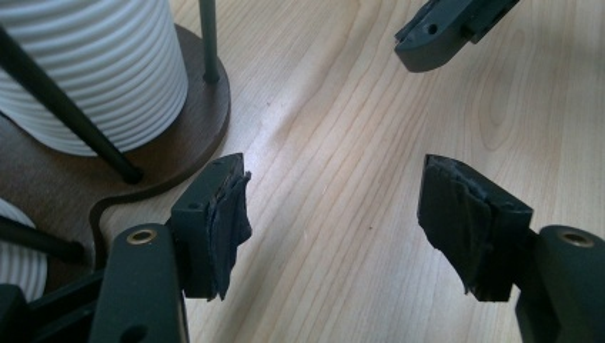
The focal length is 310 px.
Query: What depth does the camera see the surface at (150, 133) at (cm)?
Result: Roughly 14.1 cm from the viewpoint.
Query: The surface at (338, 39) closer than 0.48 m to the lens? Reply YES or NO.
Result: YES
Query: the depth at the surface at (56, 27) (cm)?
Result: Close to 8.3 cm.
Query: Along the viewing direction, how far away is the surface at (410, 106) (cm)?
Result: I'd estimate 19.4 cm.
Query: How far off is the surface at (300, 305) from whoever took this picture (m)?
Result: I'd estimate 0.139 m.
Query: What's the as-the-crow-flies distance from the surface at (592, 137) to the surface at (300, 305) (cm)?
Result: 22.6 cm or so.
